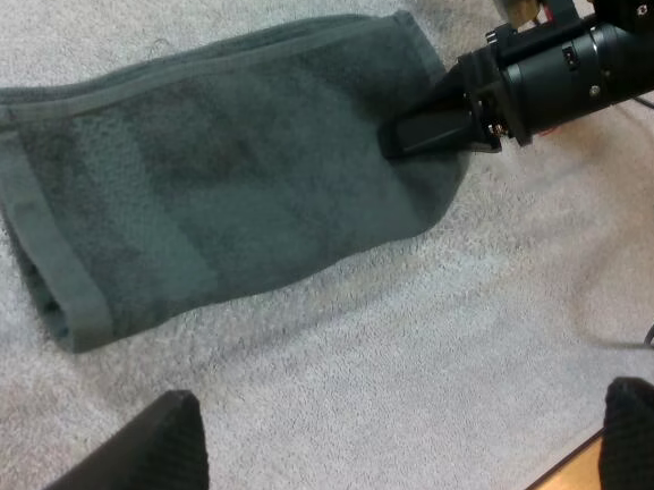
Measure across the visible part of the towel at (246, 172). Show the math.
Real size ≈ 22.3 cm
Edge pixels: (9, 229), (377, 142)
Size in the image = √((377 − 9)² + (229 − 142)²) = 378 px
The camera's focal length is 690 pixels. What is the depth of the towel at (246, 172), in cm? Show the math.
Distance = focal length × real size ÷ size in the image = 690 × 22.3 ÷ 378 = 40.7 cm
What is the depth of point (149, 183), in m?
0.374
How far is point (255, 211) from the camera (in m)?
0.401
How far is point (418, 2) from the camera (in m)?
0.513
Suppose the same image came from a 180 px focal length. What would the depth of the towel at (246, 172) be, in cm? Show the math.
Distance = focal length × real size ÷ size in the image = 180 × 22.3 ÷ 378 = 10.6 cm
